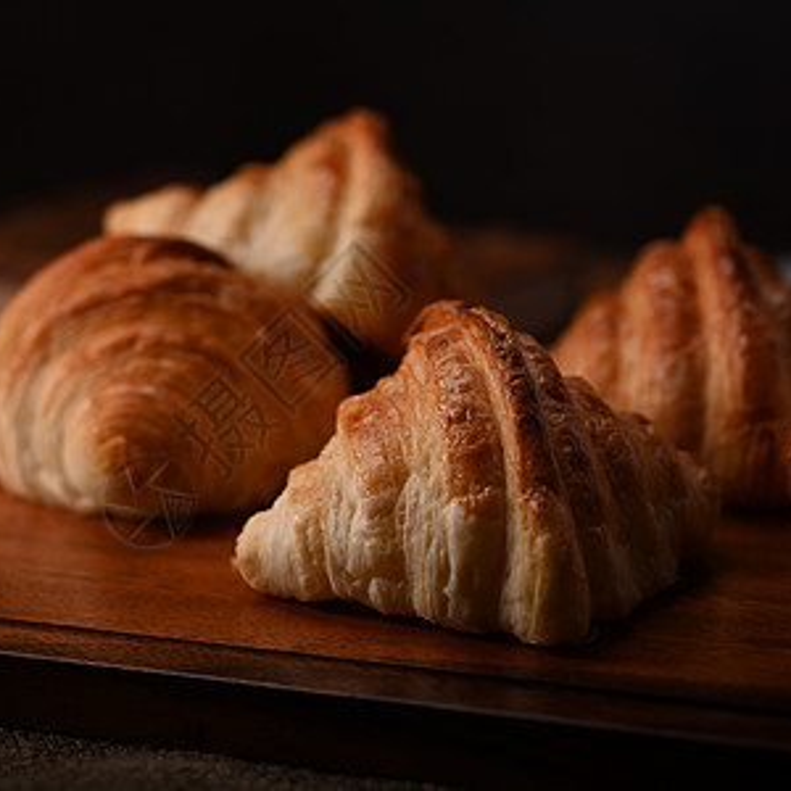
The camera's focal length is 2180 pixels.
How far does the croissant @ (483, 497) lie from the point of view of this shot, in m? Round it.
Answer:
0.52
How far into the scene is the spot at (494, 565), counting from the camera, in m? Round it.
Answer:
0.53
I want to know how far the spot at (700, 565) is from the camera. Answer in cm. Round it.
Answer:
58
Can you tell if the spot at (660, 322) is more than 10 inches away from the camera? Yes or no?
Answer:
yes
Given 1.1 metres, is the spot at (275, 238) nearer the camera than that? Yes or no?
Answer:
yes
